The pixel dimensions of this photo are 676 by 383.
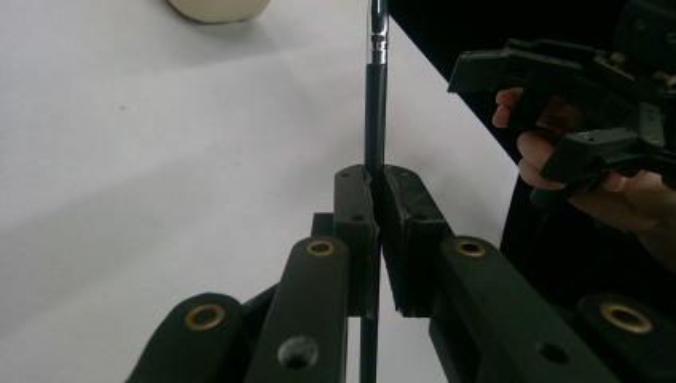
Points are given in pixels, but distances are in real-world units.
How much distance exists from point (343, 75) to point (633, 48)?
0.211 m

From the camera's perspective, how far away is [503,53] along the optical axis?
215 mm

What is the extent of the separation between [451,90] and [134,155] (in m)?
0.185

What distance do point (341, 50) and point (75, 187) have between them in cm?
27.2

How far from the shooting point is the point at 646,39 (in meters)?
0.196

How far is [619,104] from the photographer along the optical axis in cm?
19.5

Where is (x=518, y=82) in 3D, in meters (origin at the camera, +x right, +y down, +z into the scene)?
(0.119, -0.072, 0.226)

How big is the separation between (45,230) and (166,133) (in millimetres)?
73

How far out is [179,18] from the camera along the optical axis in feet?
0.758

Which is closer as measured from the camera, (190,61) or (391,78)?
(190,61)

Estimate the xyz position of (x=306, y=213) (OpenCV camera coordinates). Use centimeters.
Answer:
(-2.0, 1.3, 21.7)

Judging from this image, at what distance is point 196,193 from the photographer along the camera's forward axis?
0.178 meters

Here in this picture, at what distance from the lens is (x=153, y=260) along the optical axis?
15.0 centimetres

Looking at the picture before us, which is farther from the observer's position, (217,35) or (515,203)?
(515,203)

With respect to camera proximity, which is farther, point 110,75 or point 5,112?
point 110,75

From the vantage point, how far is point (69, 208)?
14.0cm

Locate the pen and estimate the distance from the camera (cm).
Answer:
[373,112], 9.0 cm

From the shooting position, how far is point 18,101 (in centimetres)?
14.8
